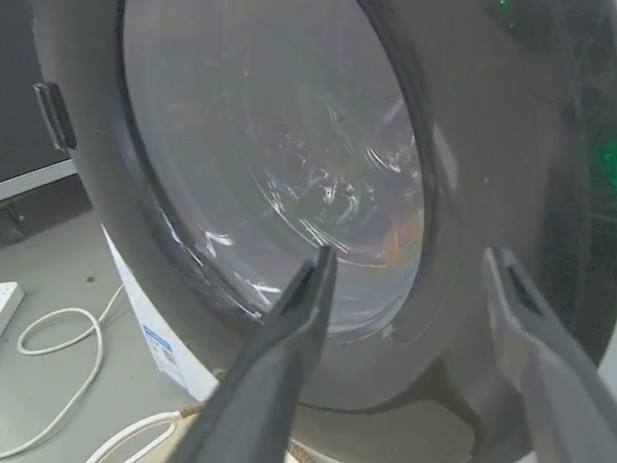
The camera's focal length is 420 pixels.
Find the depth of point x=72, y=53. (in centimeters)
Answer:
39.3 cm
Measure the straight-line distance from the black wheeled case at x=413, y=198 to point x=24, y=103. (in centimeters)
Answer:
The camera can't see the black wheeled case from here.
Find the door and give the pixel.
Answer:
x=502, y=146
